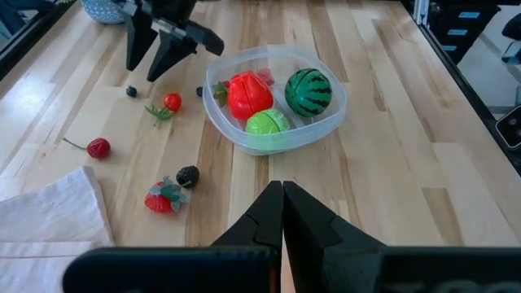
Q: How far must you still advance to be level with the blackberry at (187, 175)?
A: ~16.9 centimetres
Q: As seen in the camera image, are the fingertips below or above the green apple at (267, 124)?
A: below
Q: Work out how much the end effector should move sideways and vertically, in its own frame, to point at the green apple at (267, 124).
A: 0.6 centimetres left and 2.1 centimetres down
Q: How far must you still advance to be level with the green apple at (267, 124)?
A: ~19.6 centimetres
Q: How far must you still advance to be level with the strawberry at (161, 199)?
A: ~14.2 centimetres
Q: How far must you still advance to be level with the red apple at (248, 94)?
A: ~23.5 centimetres
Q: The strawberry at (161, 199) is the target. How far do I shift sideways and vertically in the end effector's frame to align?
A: 11.6 centimetres left and 8.8 centimetres down
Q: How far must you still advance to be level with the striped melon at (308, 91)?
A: ~22.8 centimetres
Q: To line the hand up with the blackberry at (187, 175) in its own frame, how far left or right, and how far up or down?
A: 9.4 centimetres left and 7.3 centimetres down
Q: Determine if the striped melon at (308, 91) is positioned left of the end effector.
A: nope
